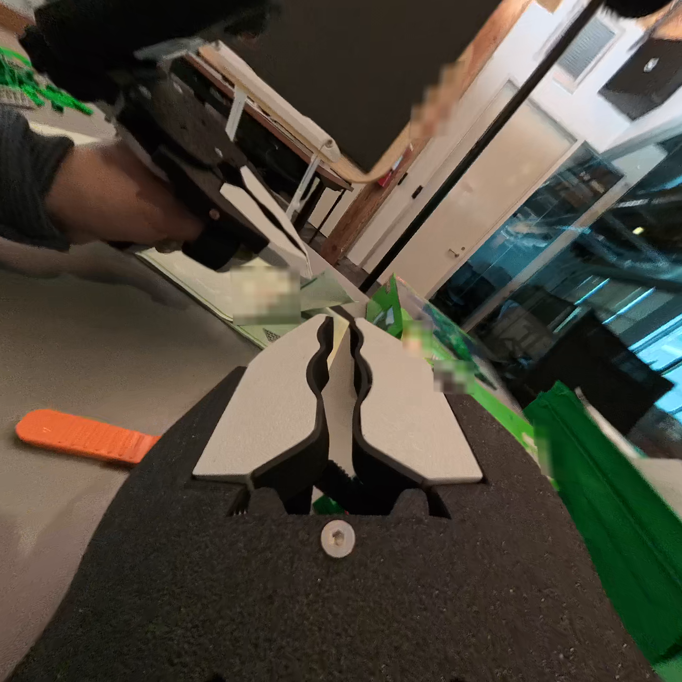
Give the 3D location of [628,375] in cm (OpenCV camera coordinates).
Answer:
(101.9, 12.1, 101.4)

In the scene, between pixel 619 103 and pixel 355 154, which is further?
pixel 619 103

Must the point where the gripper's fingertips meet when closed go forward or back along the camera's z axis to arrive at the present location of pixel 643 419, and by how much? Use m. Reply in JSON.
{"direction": "forward", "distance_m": 2.945}

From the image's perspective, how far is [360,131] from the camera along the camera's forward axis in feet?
1.251

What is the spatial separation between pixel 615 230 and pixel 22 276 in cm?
520.4

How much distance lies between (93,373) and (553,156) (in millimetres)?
4151

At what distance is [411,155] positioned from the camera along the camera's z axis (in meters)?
2.146

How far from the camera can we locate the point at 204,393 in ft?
0.626

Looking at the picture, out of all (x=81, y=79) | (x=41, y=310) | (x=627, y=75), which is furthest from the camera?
(x=627, y=75)

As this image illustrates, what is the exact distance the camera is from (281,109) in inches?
14.81

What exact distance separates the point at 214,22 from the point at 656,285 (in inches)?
243.74

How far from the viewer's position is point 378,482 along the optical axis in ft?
0.236

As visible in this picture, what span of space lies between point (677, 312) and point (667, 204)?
2.056 meters

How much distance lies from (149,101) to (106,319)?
0.416 feet

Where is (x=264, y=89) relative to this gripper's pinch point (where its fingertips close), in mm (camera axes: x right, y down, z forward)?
(-100, -318, 229)

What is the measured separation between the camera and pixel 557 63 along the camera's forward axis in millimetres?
2693

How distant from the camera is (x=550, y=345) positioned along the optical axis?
10.354 feet

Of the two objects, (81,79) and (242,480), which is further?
(81,79)

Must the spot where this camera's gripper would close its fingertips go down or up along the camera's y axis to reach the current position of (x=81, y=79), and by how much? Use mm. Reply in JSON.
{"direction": "up", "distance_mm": 120}

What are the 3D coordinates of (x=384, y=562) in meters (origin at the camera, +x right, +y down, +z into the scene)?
(0.007, 0.036, 0.047)

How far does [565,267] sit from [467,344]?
4.533 meters

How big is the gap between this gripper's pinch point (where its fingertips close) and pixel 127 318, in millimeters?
155

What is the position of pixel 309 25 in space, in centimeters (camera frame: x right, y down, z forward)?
(-4.1, -40.9, 37.0)

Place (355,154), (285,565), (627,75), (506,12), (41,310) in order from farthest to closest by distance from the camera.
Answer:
(627,75) > (506,12) > (355,154) > (41,310) > (285,565)

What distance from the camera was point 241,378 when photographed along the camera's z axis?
0.293ft

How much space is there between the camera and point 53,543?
0.346 ft

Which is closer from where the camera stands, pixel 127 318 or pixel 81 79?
pixel 81 79
